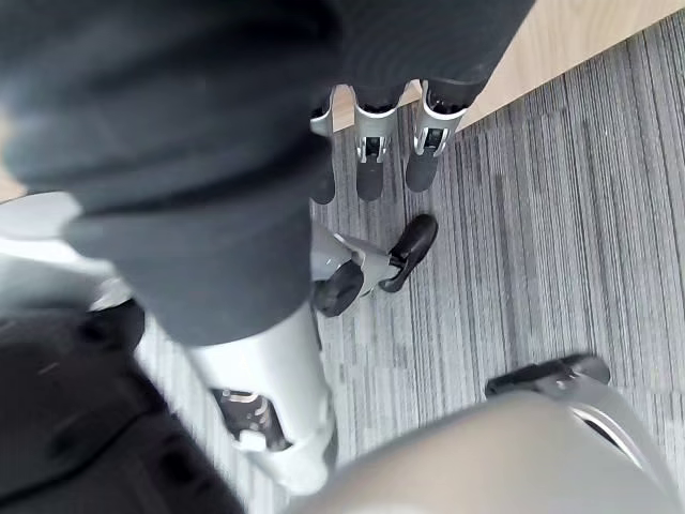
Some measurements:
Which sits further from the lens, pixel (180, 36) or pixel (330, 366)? pixel (330, 366)
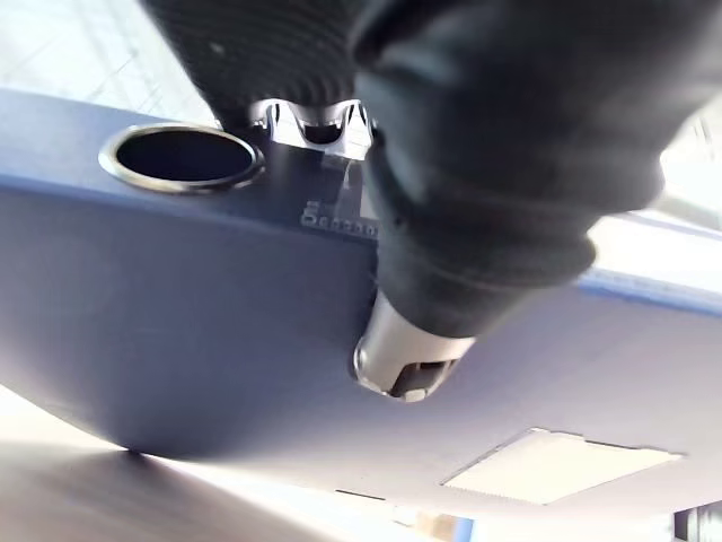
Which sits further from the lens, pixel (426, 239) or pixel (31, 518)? pixel (31, 518)
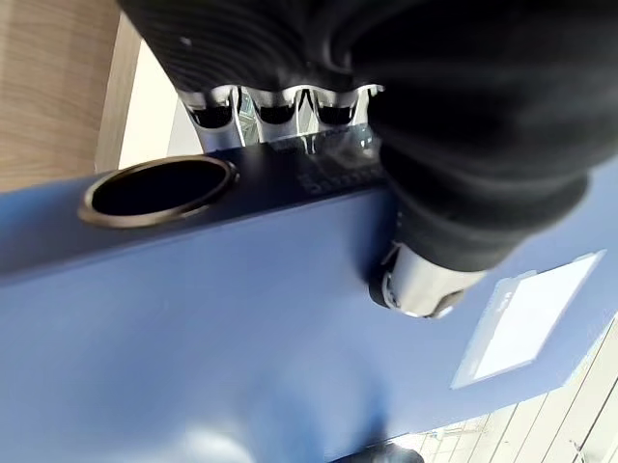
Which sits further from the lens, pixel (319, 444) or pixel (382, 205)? pixel (319, 444)
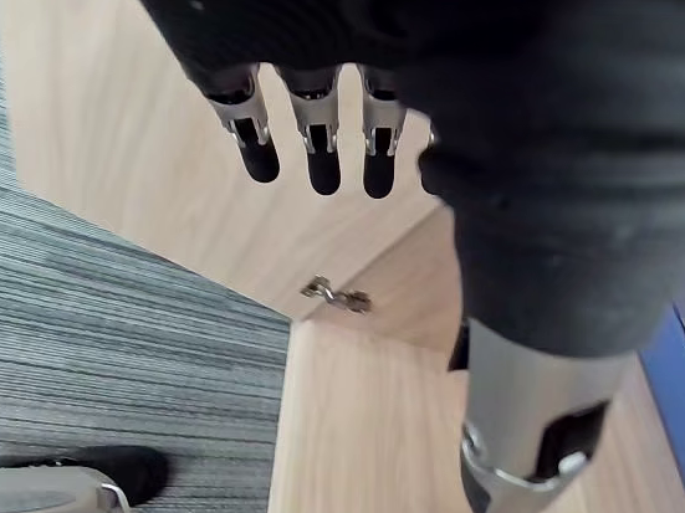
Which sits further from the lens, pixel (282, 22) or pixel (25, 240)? pixel (25, 240)
